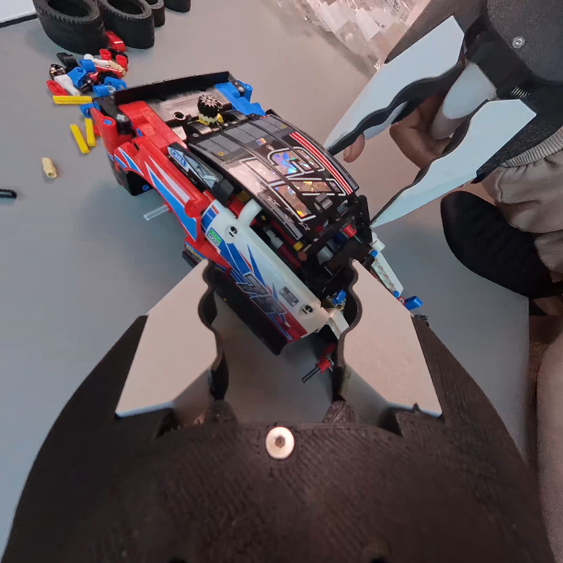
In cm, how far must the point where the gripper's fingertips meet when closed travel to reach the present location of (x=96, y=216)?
12.5

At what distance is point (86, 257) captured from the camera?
146mm

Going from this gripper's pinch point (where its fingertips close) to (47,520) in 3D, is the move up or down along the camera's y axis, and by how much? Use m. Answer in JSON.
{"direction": "down", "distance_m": 0.058}

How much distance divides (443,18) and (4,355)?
0.30m

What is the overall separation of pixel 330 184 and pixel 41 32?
0.879ft

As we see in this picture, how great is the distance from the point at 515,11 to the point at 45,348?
30.5 cm

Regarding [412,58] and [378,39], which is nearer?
[412,58]

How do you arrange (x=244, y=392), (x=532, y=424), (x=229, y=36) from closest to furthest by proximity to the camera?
(x=244, y=392), (x=532, y=424), (x=229, y=36)

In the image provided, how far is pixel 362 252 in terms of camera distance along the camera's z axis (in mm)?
160

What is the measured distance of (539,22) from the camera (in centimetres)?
12.4

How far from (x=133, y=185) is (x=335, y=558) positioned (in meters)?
0.20

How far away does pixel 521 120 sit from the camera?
13.4 centimetres

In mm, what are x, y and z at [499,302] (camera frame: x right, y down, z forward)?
(272, 26, 294)

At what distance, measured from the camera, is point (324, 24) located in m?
0.37

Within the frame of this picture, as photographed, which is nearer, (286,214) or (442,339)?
(286,214)

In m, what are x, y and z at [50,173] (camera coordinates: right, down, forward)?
(-0.149, -0.070, 0.152)

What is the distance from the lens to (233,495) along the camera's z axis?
0.141 ft

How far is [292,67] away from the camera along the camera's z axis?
312 millimetres

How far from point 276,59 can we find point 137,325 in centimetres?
37.7

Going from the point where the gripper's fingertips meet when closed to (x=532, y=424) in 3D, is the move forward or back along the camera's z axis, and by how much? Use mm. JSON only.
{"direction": "forward", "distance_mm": 84}

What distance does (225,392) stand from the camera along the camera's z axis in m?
0.14

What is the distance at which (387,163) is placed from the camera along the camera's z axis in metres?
0.31

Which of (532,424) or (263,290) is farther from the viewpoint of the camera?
(532,424)

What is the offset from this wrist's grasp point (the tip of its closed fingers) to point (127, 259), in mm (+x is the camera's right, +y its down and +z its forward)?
(-100, 0, 1)

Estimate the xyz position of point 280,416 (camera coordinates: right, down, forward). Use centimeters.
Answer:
(-0.1, 8.8, 15.4)

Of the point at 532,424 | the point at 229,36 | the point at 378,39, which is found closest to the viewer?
the point at 532,424
